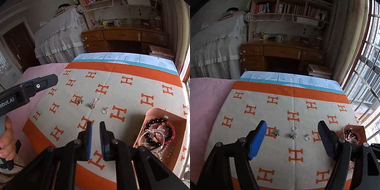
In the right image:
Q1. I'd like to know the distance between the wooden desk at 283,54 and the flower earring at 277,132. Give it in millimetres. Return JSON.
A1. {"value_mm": 1036}

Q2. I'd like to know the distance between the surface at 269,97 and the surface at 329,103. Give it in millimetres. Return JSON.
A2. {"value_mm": 294}

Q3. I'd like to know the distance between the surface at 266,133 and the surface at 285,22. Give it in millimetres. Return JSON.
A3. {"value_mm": 1640}

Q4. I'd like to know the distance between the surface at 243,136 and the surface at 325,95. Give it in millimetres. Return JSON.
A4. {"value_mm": 436}

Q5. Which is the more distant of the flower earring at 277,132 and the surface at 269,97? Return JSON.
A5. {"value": "surface at 269,97"}

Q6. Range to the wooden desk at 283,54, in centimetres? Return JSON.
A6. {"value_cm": 108.4}

